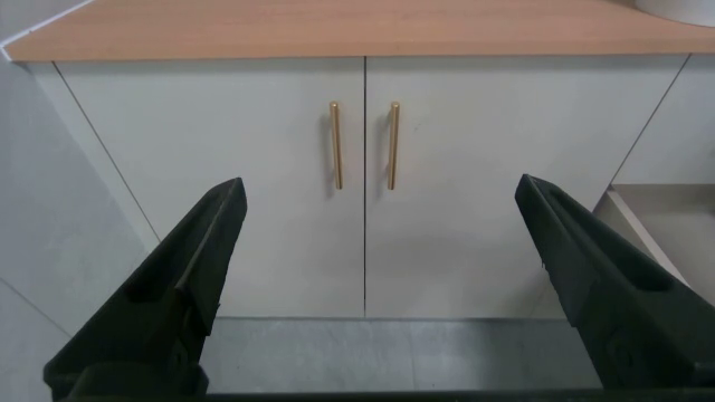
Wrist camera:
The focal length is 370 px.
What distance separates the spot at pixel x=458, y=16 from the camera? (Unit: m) ~0.499 metres.
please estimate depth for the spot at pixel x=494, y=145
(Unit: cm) ~52.6 centimetres.
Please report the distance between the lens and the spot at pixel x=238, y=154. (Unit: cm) ~52.9 centimetres.
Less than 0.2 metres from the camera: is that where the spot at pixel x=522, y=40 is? No.
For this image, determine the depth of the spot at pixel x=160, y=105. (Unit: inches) ~18.6 inches.
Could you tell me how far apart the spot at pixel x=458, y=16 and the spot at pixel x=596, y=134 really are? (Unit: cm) ~25.6 centimetres.
